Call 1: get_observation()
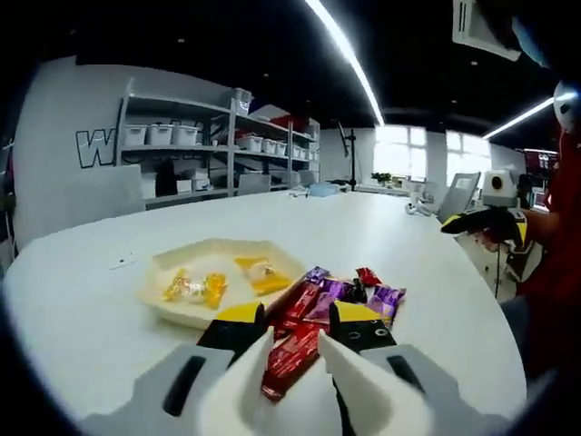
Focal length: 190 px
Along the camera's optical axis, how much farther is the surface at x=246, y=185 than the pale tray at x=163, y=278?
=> 231.2cm
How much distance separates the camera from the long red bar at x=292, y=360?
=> 11.2cm
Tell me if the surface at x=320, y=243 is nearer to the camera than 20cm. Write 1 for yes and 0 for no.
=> 0
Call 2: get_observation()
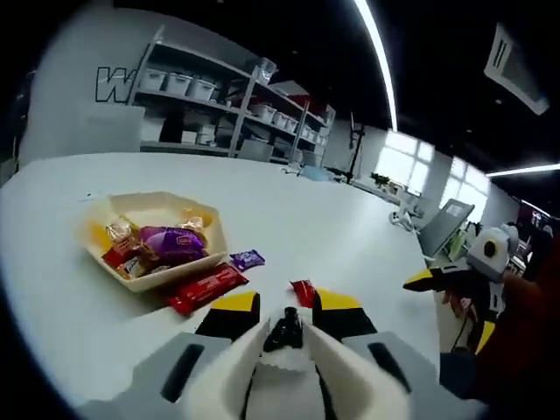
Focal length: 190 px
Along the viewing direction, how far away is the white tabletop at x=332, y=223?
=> 47.6cm
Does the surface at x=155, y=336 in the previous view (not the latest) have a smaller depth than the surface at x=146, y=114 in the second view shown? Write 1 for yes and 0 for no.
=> 1
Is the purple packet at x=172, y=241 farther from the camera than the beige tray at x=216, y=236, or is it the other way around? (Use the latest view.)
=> the beige tray
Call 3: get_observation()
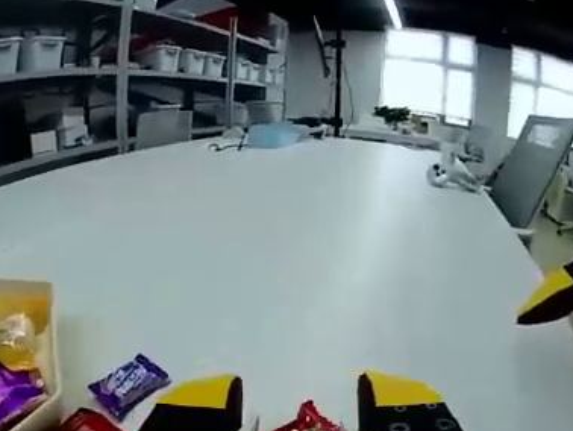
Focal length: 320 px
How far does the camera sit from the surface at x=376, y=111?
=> 350.9cm
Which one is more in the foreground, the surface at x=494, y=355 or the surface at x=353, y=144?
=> the surface at x=494, y=355
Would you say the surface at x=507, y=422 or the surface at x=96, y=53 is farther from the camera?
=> the surface at x=96, y=53
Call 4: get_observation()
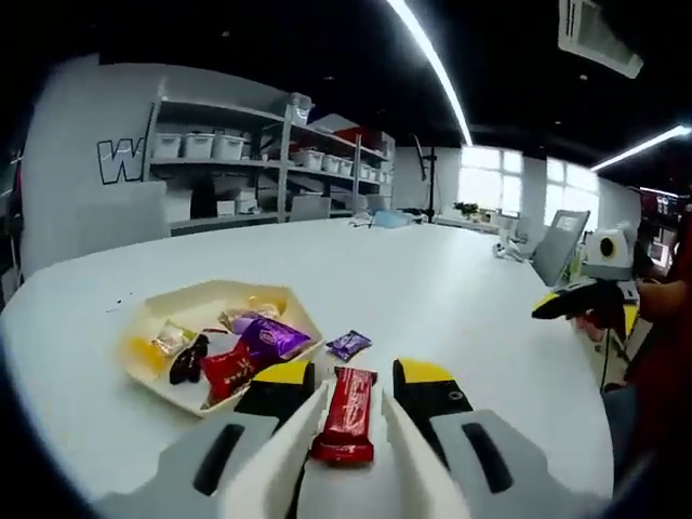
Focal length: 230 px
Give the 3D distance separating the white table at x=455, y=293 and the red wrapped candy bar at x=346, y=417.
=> 31.1cm
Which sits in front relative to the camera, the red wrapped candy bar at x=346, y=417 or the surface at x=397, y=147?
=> the red wrapped candy bar at x=346, y=417
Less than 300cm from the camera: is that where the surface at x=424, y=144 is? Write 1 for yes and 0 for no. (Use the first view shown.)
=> 0
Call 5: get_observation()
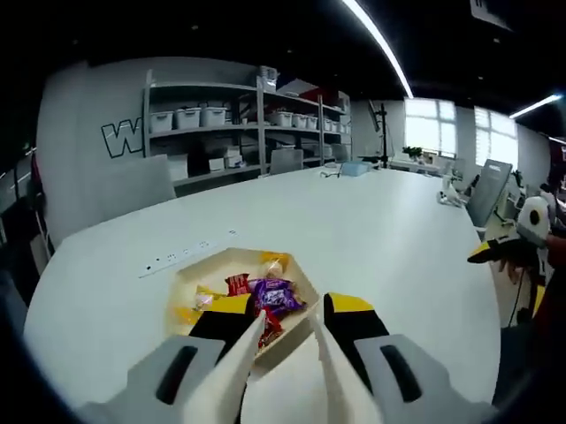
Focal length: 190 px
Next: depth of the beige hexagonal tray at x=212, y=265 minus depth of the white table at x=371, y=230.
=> -13.9cm
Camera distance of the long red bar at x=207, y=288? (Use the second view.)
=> 15.1cm
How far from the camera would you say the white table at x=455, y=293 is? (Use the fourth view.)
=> 36.6cm
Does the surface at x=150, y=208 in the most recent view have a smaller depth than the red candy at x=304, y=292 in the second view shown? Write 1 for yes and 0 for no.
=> 0
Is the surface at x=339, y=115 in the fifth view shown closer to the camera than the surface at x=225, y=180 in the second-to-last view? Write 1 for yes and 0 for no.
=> 0
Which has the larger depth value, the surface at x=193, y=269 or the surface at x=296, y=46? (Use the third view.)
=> the surface at x=296, y=46
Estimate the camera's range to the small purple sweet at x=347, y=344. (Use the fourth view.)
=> 20.7cm
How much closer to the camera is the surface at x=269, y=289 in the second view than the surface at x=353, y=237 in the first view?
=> 24.8cm
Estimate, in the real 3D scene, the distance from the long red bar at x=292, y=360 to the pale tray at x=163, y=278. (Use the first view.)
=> 20.7cm
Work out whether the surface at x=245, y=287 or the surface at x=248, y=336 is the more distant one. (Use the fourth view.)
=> the surface at x=245, y=287
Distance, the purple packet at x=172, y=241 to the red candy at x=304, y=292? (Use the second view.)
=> 14.8cm
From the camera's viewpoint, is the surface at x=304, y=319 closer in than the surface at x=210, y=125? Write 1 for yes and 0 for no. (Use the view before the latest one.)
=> 1
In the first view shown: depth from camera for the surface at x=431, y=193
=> 420.1cm
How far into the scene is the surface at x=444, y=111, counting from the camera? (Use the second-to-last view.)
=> 331.5cm
